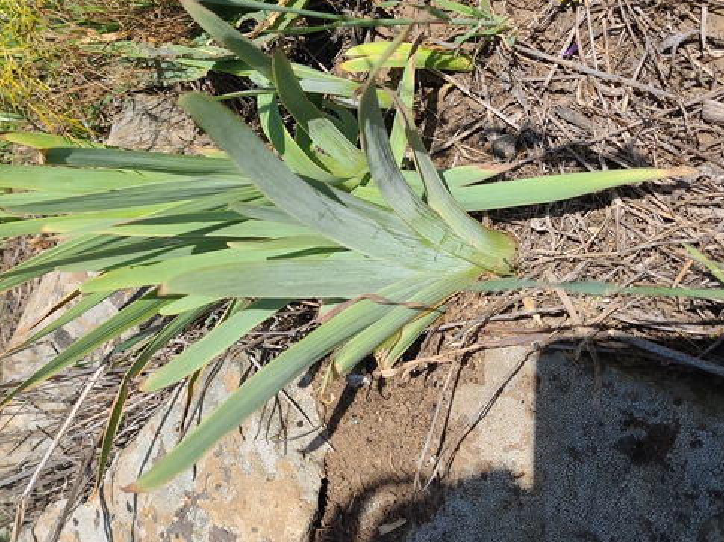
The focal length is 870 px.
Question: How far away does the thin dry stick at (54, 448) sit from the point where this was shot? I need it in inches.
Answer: That's 26.6 inches.

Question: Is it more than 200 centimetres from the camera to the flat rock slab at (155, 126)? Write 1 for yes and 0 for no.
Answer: 0

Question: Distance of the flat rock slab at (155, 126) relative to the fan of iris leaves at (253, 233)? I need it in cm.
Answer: They're about 29.0 centimetres apart.

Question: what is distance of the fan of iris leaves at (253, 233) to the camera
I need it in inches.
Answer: I'd say 20.6 inches.

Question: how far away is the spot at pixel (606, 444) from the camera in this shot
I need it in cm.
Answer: Roughly 53.9 centimetres from the viewpoint.

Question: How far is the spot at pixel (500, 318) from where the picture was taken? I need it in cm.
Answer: 58.3 centimetres from the camera.

